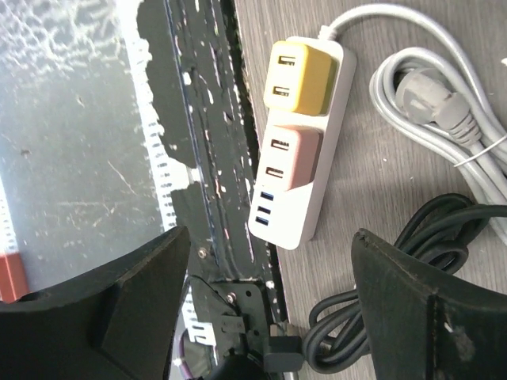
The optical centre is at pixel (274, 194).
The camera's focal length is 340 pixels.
In the camera frame (x right, y down, z forward), what are the coordinates of the yellow plug if the origin is placed at the point where the gripper's fingertips meet? Use millimetres.
[17, -82, 54]

Using the camera's axis convention (x right, y down, z forward), give the vector in millimetres that goes from the gripper's fingertips to the white power strip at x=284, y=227.
[11, 9, 125]

